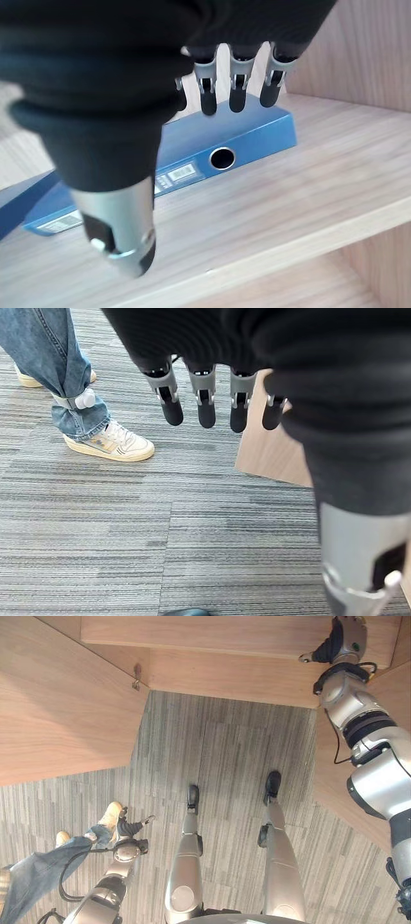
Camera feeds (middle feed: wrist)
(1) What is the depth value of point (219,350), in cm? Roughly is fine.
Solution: Depth: 8 cm.
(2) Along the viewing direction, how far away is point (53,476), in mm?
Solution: It's 592 mm away.
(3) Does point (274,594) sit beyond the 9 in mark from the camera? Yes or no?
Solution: Yes.
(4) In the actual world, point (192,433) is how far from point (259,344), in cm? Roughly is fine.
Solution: 67 cm or so.
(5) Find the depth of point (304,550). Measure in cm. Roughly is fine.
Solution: Roughly 49 cm.
